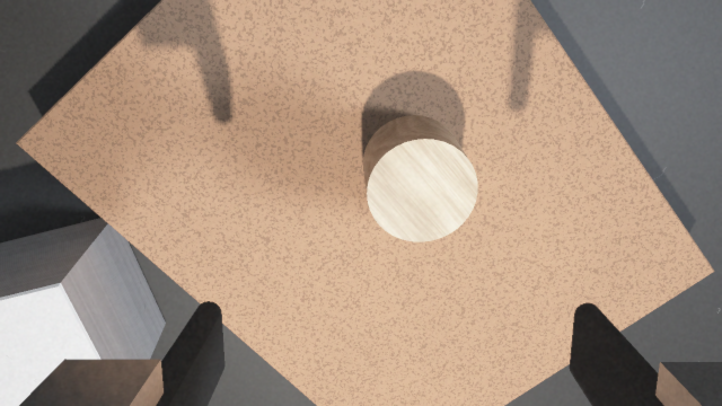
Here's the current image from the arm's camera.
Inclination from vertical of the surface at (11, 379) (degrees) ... 90°
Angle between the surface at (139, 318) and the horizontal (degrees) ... 90°
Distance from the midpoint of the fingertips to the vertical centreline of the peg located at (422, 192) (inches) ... 0.8 inches
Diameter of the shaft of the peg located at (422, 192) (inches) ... 1.3 inches
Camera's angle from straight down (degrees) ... 24°
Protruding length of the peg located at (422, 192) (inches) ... 1.0 inches
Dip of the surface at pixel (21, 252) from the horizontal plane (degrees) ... 90°
